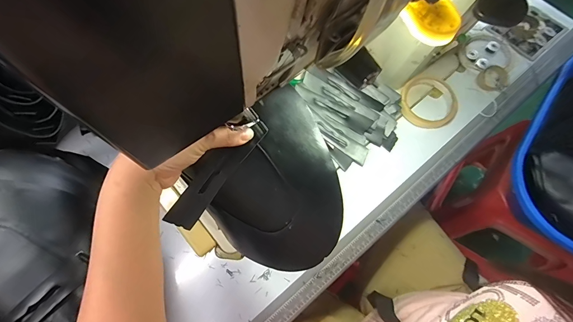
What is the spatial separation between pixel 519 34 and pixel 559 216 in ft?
1.076

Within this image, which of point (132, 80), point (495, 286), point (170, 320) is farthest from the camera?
point (170, 320)

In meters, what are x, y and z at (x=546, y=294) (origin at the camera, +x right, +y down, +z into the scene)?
(0.211, 0.109, 0.257)

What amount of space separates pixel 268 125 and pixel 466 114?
383 millimetres

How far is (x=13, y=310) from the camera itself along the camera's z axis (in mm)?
303

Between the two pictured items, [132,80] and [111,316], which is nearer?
[132,80]

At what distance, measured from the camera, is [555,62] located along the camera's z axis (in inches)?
22.26

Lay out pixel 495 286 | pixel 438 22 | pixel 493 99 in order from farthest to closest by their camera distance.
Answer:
1. pixel 493 99
2. pixel 495 286
3. pixel 438 22

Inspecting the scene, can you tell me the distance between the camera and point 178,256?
1.452ft

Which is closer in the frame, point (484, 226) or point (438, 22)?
point (438, 22)

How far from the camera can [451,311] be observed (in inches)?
12.10

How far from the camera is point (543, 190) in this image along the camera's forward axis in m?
0.569

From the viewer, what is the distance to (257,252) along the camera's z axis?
13.49 inches

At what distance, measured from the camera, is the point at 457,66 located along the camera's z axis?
54.9 centimetres

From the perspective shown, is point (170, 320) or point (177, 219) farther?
point (170, 320)

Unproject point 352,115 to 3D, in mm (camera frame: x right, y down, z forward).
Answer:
(103, -71, 492)

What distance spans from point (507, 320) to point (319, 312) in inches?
13.55

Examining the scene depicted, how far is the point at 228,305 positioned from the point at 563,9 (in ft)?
2.482

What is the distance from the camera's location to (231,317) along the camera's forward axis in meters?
0.413

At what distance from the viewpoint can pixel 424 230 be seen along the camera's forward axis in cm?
58.7

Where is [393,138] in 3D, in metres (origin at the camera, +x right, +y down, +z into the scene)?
(0.168, -0.036, 0.495)

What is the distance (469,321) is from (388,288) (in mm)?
327

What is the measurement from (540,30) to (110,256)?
0.732 m
